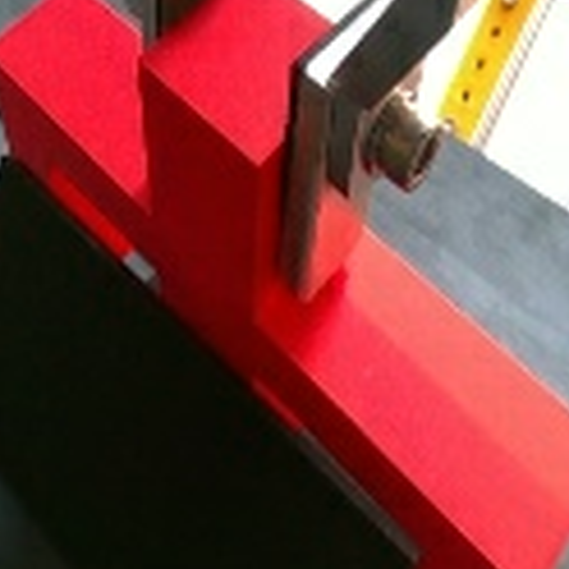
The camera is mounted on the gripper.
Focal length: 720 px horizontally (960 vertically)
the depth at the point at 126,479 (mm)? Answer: 149
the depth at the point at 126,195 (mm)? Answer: 161
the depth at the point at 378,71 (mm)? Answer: 112
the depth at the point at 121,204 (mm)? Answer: 166
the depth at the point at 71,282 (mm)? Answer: 159
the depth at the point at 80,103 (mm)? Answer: 172
